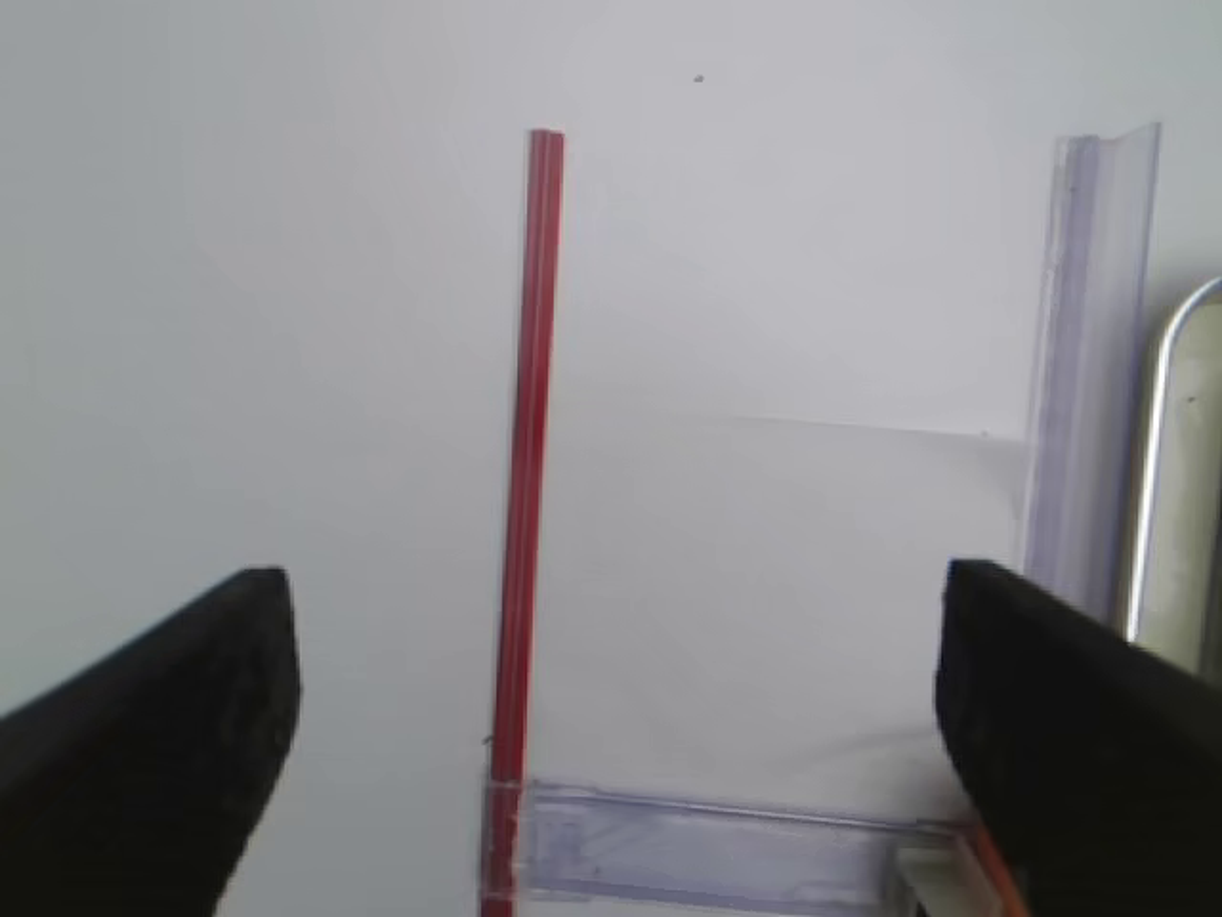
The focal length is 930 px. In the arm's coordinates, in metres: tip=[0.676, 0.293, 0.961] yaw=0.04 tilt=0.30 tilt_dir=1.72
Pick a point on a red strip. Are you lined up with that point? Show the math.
Red strip: pixel (533, 476)
Where the gripper would land: (628, 457)
Gap right in the picture ≈ -0.031 m
Gap up in the picture ≈ -0.006 m
Picture right, in the arm's axes = (cos(yaw), sin(yaw)) = (cos(0.04), sin(0.04)) = (0.999, 0.040)
Picture up, in the arm's axes = (-sin(yaw), cos(yaw)) = (-0.040, 0.999)
Move = gap right · picture right + gap up · picture up = -0.031 · (0.999, 0.040) + (-0.006) · (-0.040, 0.999) = (-0.031, -0.007) m
Target = tip + move = (0.676, 0.293) + (-0.031, -0.007) = (0.645, 0.286) m
Length of the move = √((-0.031)² + (-0.007)²) = 0.032 m
Lined up (within 0.02 m)? 0.032 ≥ 0.02, so no
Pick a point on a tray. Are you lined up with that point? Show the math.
Tray: pixel (1171, 476)
Where the gripper would land: (628, 457)
Gap right in the picture ≈ 0.168 m
Gap up in the picture ≈ -0.005 m
Picture right, in the arm's axes = (cos(yaw), sin(yaw)) = (cos(0.04), sin(0.04)) = (0.999, 0.040)
Picture up, in the arm's axes = (-sin(yaw), cos(yaw)) = (-0.040, 0.999)
Move = gap right · picture right + gap up · picture up = 0.168 · (0.999, 0.040) + (-0.005) · (-0.040, 0.999) = (0.168, 0.002) m
Target = tip + move = (0.676, 0.293) + (0.168, 0.002) = (0.844, 0.295) m
Length of the move = √(0.168² + 0.002²) = 0.168 m
Lined up (within 0.02 m)? 0.168 ≥ 0.02, so no
